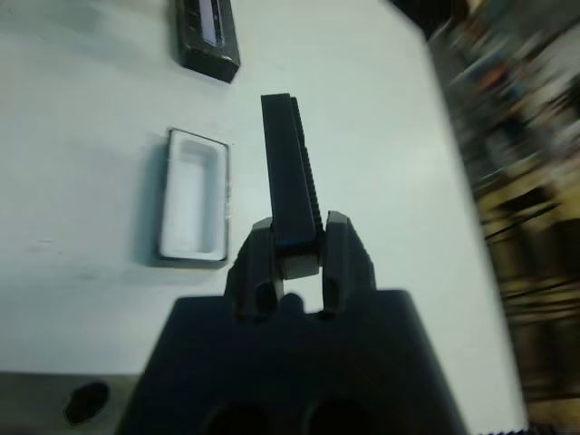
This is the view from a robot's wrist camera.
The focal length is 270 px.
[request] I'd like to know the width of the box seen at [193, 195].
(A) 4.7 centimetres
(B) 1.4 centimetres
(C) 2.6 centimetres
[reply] (A)
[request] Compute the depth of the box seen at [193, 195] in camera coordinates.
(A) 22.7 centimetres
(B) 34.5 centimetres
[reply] (A)
